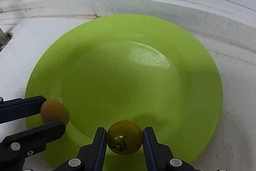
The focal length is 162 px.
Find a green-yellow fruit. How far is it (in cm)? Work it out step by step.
Pixel: (124, 137)
Edges: (124, 119), (124, 155)
Span in the image = 155 - 119 = 36 px
Actual span ≈ 2.7 cm
Depth = focal length · actual span / span in the image = 162 · 2.7 / 36 = 12.2 cm
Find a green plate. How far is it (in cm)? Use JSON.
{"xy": [175, 54], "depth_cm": 18.4}
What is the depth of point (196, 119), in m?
0.14
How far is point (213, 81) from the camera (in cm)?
15.1
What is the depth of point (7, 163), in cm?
7.3
